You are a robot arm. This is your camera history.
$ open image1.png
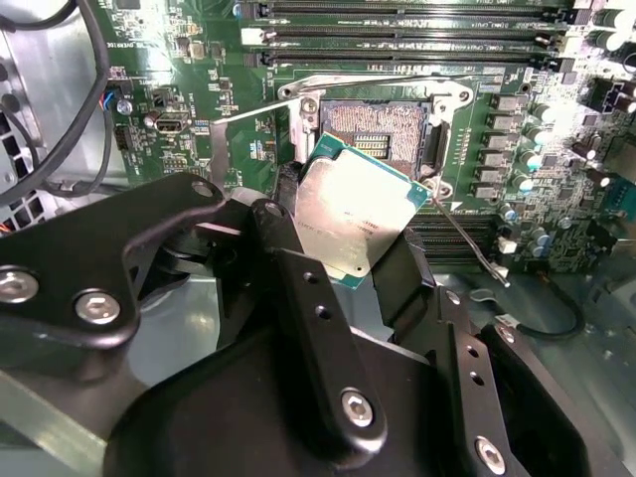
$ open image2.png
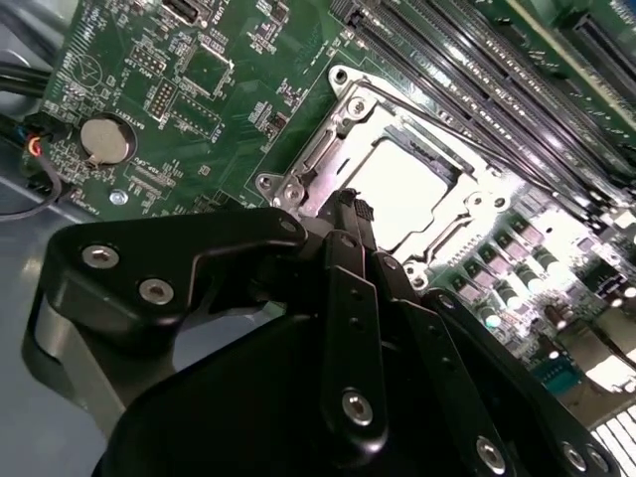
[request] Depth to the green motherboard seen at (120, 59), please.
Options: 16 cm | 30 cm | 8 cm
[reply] 16 cm
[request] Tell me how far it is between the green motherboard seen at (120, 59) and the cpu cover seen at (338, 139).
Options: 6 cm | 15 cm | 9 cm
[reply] 9 cm
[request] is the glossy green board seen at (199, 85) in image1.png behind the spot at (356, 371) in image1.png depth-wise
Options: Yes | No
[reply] Yes
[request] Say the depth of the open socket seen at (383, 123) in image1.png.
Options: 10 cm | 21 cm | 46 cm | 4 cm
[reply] 21 cm
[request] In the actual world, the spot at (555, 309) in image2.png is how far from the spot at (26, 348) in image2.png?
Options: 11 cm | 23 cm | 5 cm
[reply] 23 cm
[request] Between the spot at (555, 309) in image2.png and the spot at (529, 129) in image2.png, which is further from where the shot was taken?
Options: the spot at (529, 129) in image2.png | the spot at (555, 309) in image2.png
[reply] the spot at (555, 309) in image2.png
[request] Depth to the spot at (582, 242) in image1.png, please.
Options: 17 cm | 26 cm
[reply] 26 cm
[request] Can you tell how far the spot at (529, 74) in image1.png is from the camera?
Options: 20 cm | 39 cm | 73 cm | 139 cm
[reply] 20 cm
